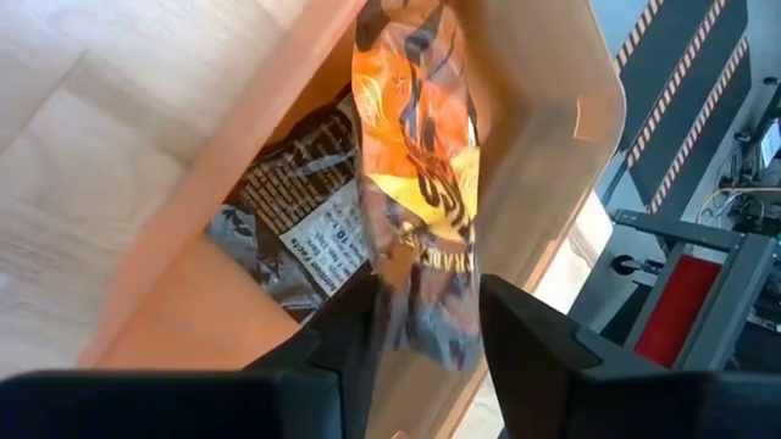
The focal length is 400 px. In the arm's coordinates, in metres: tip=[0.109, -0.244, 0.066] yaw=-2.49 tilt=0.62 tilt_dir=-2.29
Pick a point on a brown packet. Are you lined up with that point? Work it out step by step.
Brown packet: pixel (286, 223)
Where the gripper would land, going straight down: (327, 235)
Offset right in the picture ≈ -0.017 m
Offset up in the picture ≈ 0.007 m
Picture right, in the arm's axes = (cos(yaw), sin(yaw)) = (cos(-2.49), sin(-2.49)) = (-0.795, -0.606)
Picture up, in the arm's axes = (-sin(yaw), cos(yaw)) = (0.606, -0.795)
Move = offset right × picture right + offset up × picture up = -0.017 × (-0.795, -0.606) + 0.007 × (0.606, -0.795) = (0.018, 0.005) m
Goal = tip + move = (0.109, -0.244) + (0.018, 0.005) = (0.127, -0.239) m
Distance to move = √(0.018² + 0.005²) = 0.019 m
Lined up (within 0.02 m)? 0.019 < 0.02, so yes
